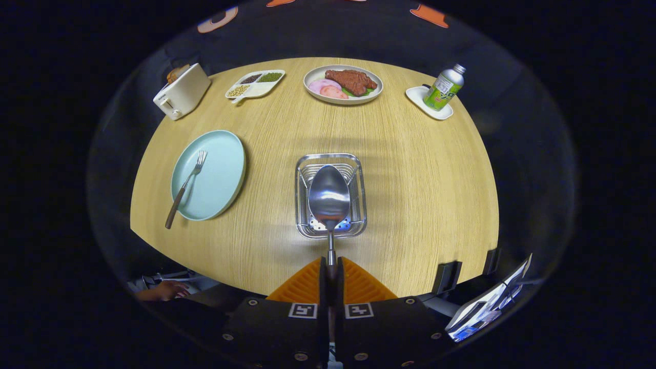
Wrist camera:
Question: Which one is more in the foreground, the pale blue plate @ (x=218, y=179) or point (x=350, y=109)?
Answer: pale blue plate @ (x=218, y=179)

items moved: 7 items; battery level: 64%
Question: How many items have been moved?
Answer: 7 items have been moved.

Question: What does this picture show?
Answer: A gripper holds a spoon over a wooden table set with a plate, a fork, a metal basket, dishes of food and a bottle.

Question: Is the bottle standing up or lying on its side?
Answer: The bottle is standing upright.

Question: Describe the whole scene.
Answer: A light wooden table is seen through a wide, round lens with dark surroundings. On it are a pale blue plate with a fork, a metal wire basket, a plate of food, a divided white dish, a white container and a green bottle on a small white tray. Orange gripper fingers at the bottom hold a metal spoon above the basket.

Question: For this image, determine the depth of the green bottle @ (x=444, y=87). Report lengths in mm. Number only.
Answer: 243

